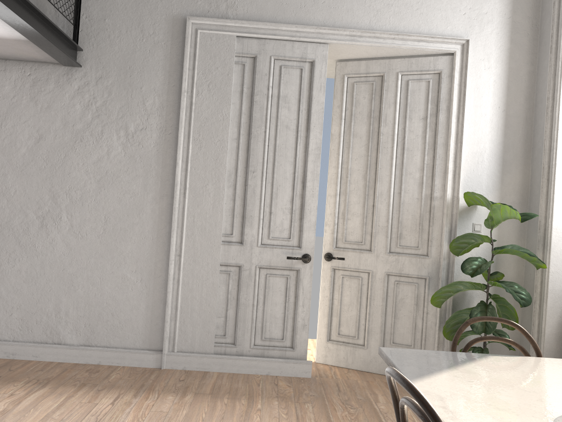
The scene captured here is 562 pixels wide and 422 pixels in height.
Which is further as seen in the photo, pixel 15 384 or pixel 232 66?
pixel 232 66

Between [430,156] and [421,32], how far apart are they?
1048 millimetres

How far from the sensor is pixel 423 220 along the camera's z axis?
4.21m

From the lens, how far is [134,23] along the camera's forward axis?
408cm

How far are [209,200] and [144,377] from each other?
1490 mm

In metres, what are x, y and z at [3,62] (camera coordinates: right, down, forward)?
(-2.31, -1.27, 4.05)

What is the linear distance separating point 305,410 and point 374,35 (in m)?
3.01

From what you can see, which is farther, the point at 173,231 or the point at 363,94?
the point at 363,94

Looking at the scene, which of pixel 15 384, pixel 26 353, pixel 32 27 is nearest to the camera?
pixel 32 27

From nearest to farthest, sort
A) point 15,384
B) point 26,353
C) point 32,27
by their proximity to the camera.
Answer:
point 32,27, point 15,384, point 26,353

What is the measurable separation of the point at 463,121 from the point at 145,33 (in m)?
2.77

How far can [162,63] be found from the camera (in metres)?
4.08

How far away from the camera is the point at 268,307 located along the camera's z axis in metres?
4.13

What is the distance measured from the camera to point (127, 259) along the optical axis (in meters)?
4.06

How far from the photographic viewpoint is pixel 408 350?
81.3 inches

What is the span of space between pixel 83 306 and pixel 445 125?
3411mm

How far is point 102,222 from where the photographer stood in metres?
4.06

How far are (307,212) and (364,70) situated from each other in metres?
1.44

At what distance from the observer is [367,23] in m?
4.12

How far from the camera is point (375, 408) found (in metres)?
3.48

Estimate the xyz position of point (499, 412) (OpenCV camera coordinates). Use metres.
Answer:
(0.64, 0.58, 1.42)

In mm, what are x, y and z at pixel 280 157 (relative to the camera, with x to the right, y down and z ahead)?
(-7, -486, 4140)

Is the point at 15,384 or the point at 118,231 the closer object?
the point at 15,384
